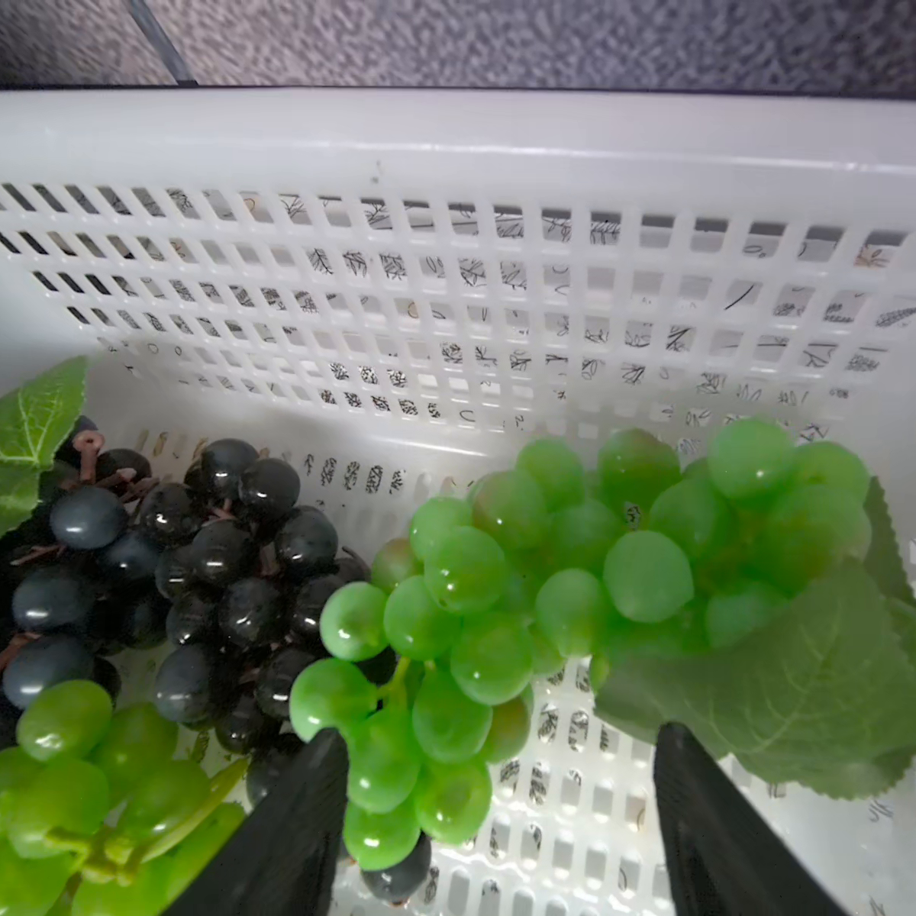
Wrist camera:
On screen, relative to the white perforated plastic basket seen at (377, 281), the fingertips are lower.
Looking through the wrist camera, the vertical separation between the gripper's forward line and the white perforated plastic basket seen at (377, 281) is 6.7 cm up.
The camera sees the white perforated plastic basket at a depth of 13.8 cm.
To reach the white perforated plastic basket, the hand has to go left.
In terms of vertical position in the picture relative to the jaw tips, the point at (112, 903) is further down.
